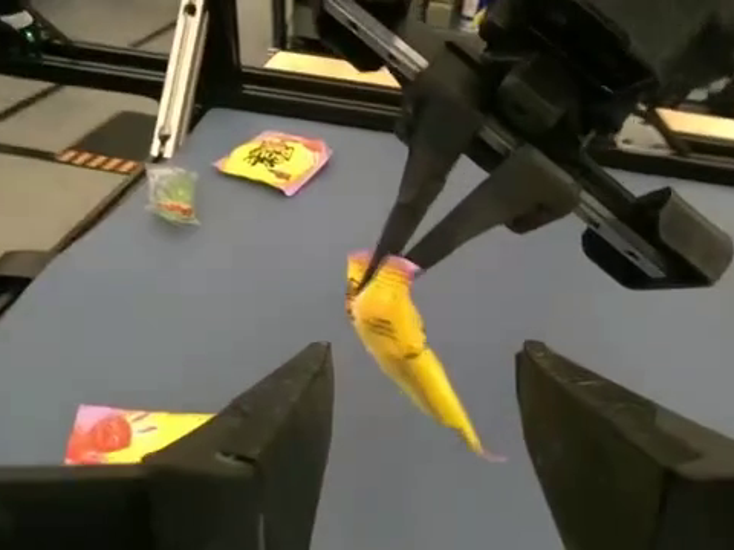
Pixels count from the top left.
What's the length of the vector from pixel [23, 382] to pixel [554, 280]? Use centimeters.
31.6cm.

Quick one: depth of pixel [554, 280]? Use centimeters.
33.6cm.

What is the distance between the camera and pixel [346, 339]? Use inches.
11.1in.

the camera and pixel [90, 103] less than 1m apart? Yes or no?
No.

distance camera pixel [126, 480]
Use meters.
0.034m.

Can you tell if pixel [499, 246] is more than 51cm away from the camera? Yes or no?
No.

